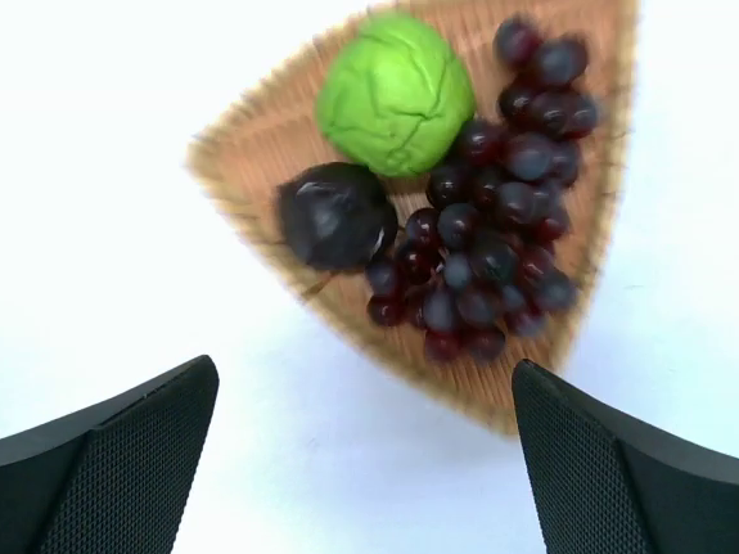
estimated width of the green fruit at pixel <397, 99> = 7.0 cm.
estimated width of the dark fruit at pixel <459, 216> = 2.0 cm.
the dark fruit at pixel <459, 216> range from camera = 25.6 cm.
the green fruit at pixel <397, 99> compared to the fruit bowl, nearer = The green fruit.
